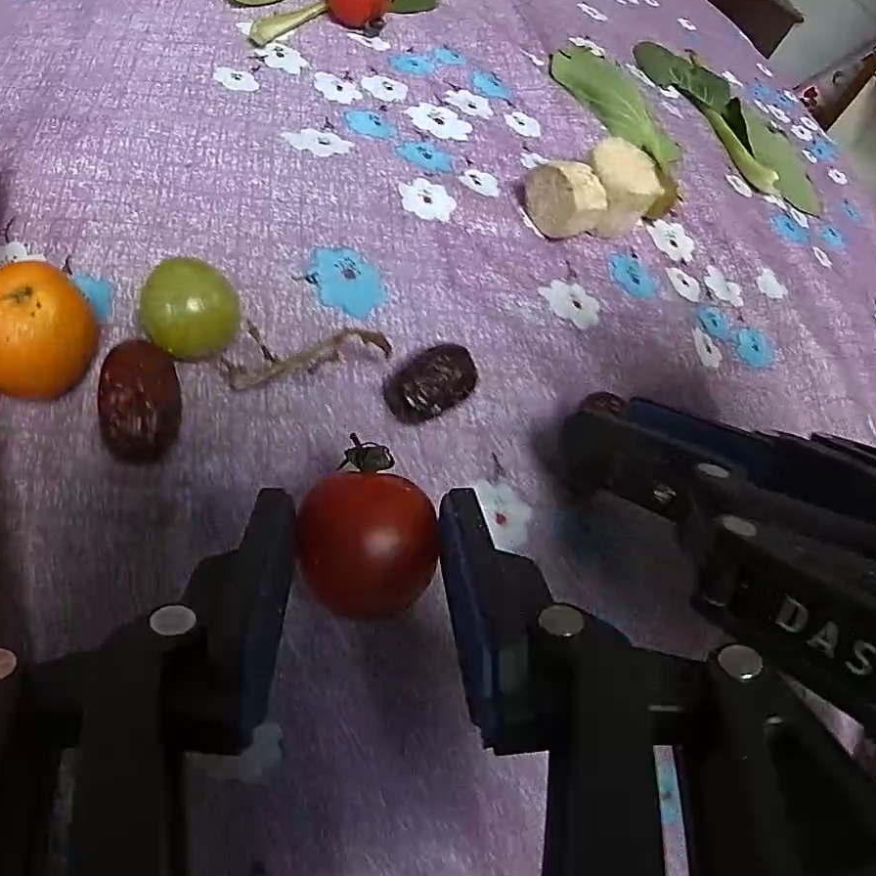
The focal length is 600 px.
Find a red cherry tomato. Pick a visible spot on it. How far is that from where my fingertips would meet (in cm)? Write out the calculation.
Where the fingertips would meet: at (363, 509), depth ≈ 13.1 cm
Red cherry tomato: at (367, 546), depth ≈ 11.4 cm
Forward = object depth - fingertip depth = 11.4 - 13.1 = -1.7 cm
Right of the fingertips ≈ 0.1 cm
Down from the fingertips ≈ 0.3 cm
Distance = √(forward² + right² + down²) = √((-1.7)² + 0.1² + 0.3²) = 1.7 cm
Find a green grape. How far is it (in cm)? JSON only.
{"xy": [189, 309], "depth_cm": 15.0}
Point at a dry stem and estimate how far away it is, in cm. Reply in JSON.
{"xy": [298, 360], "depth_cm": 17.2}
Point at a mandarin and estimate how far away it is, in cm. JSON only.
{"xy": [32, 328], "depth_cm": 12.8}
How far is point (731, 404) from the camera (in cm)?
21.3
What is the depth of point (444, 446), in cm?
16.9
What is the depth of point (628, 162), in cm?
22.7
